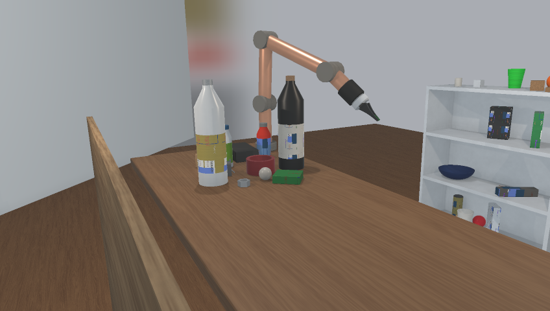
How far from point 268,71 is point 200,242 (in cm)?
89.8

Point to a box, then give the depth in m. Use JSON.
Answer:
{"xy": [288, 177], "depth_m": 1.165}

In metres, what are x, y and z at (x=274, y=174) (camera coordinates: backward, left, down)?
(-1.186, 0.001, 0.058)

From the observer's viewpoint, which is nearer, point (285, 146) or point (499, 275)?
point (499, 275)

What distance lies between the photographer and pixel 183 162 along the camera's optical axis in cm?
144.8

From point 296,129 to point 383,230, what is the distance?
53.3 cm

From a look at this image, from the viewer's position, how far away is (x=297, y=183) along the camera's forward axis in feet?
3.815

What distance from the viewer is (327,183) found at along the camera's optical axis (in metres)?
1.173

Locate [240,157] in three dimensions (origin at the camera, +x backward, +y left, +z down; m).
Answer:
(-1.435, 0.125, 0.006)

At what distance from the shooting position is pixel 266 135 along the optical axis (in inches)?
56.85

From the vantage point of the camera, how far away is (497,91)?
1830 millimetres

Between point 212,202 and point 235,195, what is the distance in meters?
0.073

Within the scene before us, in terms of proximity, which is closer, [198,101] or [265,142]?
[198,101]

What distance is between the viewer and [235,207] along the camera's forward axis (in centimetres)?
99.2

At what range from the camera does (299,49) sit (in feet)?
4.592

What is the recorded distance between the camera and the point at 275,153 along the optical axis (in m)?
1.557

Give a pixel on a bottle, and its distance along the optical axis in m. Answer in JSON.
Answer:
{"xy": [264, 140], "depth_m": 1.446}

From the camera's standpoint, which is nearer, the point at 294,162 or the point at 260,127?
the point at 294,162

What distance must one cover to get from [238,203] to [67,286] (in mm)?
1682
